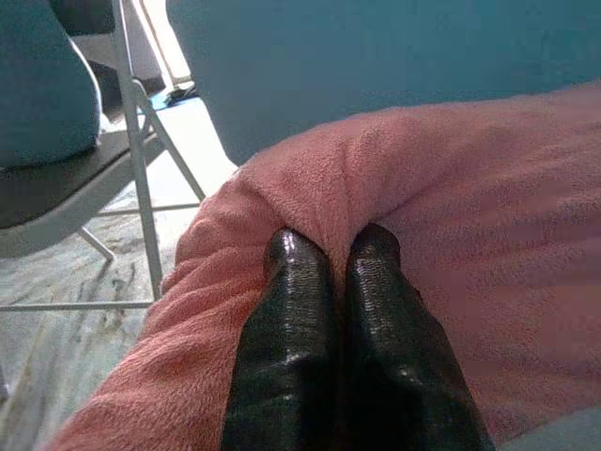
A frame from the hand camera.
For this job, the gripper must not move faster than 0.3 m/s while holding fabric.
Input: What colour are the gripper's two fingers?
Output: Black
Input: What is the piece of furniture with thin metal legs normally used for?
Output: It is normally used for sitting on.
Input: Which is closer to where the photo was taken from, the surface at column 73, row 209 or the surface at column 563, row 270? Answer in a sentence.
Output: The nearer to the camera, of the surface at column 73, row 209 and the surface at column 563, row 270, is the surface at column 563, row 270.
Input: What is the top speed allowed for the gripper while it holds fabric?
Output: 0.3 m/s
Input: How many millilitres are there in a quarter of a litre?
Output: 250 millilitres
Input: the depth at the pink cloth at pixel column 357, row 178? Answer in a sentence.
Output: The camera is separated from the pink cloth at pixel column 357, row 178 by 9.2 cm.
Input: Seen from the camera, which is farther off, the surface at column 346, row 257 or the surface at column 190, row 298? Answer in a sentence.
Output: Of the surface at column 346, row 257 and the surface at column 190, row 298, the more remote from the camera is the surface at column 190, row 298.
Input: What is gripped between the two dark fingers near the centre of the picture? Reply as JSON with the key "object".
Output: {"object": "cloth"}
